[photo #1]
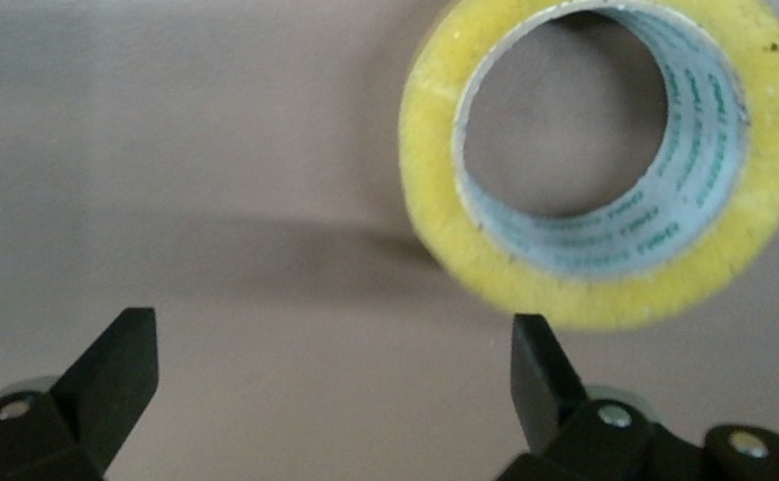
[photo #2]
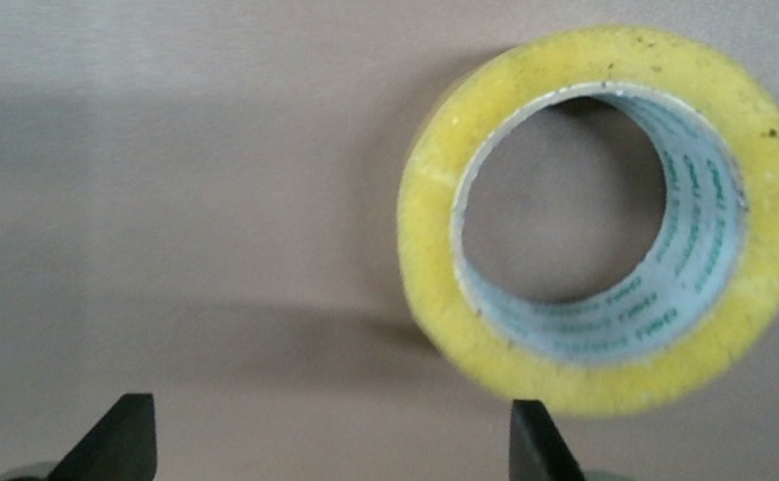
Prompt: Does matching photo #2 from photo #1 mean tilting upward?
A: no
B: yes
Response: B: yes

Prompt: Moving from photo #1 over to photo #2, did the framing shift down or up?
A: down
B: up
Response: B: up

